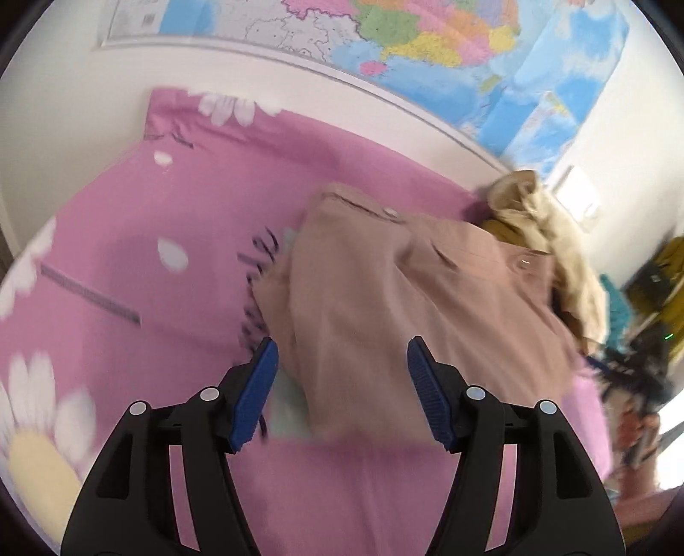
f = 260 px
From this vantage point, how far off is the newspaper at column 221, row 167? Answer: not in view
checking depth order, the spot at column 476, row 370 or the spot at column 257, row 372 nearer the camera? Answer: the spot at column 257, row 372
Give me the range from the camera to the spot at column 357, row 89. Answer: 303 mm
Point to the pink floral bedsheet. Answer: column 128, row 239
